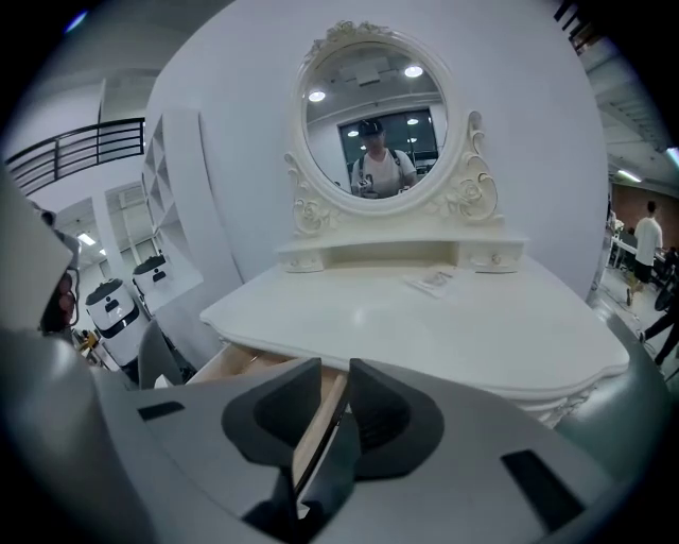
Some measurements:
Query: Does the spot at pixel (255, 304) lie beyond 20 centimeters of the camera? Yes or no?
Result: yes
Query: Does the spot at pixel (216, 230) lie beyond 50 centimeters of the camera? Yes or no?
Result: yes
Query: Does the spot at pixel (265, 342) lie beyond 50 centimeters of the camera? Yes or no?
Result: no
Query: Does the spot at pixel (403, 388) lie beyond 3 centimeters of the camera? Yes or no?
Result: yes
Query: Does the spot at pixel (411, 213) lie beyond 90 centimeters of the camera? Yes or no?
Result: no
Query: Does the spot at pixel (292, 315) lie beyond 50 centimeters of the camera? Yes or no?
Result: no
